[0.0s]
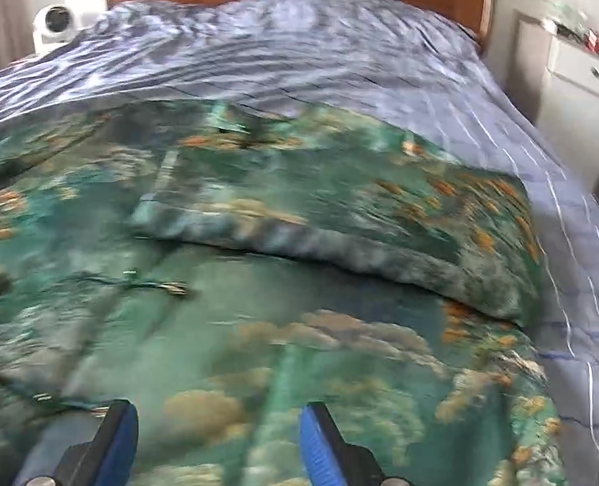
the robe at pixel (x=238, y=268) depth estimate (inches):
10.6
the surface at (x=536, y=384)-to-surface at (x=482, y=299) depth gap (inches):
2.3
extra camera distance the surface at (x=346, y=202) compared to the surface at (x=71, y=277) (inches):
3.2
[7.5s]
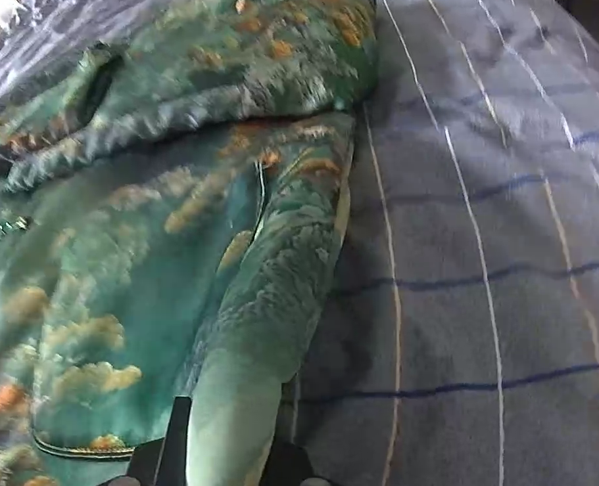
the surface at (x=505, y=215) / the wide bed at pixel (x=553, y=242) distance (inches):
1.2
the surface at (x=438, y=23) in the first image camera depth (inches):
50.2
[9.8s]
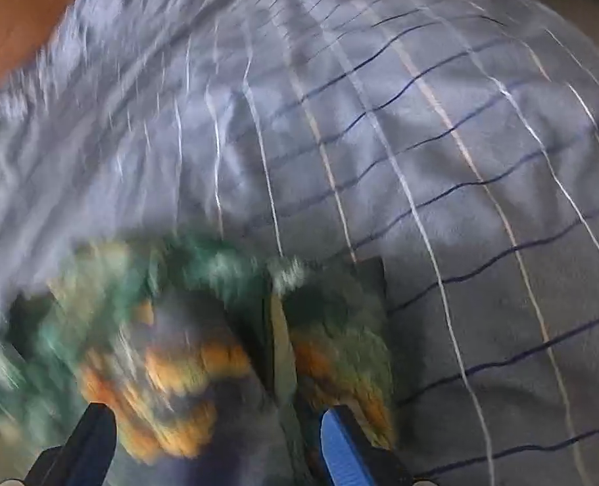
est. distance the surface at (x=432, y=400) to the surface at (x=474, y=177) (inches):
5.2
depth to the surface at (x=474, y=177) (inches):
9.1
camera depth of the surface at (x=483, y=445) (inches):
6.1
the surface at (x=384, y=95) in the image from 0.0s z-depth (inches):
29.1
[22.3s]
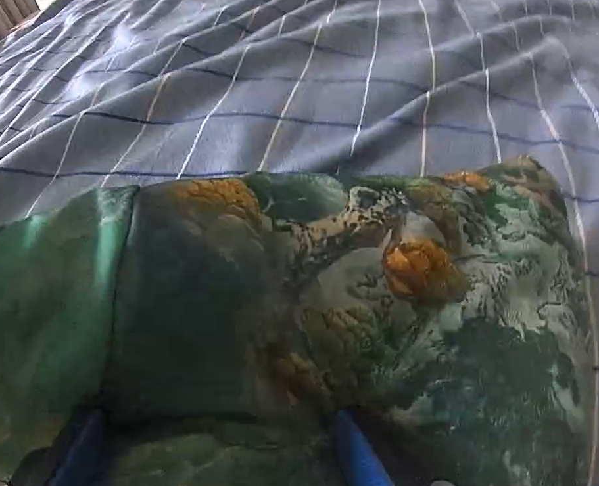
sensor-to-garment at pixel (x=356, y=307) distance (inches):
4.4
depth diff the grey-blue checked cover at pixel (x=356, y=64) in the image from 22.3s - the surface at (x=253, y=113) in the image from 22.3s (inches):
1.6
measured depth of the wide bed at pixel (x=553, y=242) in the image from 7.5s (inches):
6.8
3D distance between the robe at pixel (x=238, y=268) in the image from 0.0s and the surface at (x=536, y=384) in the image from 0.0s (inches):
8.4
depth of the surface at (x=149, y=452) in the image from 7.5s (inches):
3.1
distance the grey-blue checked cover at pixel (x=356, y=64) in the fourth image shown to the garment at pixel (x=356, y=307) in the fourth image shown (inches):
10.1
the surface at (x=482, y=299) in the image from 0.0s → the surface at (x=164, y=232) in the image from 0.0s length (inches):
9.5
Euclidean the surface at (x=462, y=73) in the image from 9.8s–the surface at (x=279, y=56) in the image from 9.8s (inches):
8.8
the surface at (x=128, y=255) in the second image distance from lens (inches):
7.7
